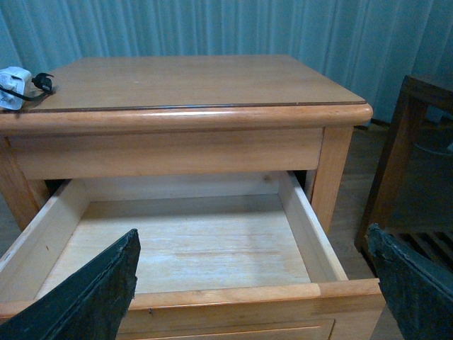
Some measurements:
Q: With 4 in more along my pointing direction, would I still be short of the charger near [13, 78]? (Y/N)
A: Y
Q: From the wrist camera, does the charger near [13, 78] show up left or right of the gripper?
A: Left, I think.
